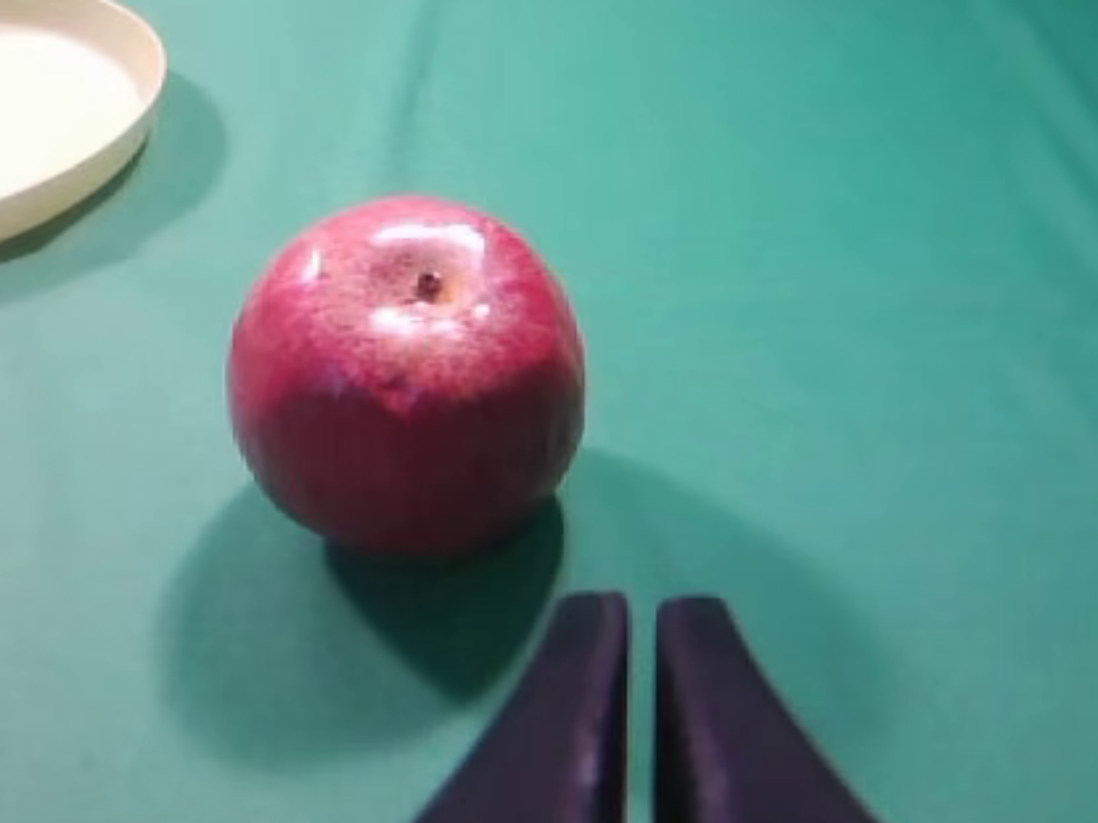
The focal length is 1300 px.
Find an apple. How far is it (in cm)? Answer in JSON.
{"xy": [406, 371], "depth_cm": 26.4}
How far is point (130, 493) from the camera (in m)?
0.32
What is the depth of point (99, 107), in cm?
46.6
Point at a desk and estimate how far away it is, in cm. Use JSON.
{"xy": [980, 371], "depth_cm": 37.3}
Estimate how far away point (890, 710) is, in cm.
28.0
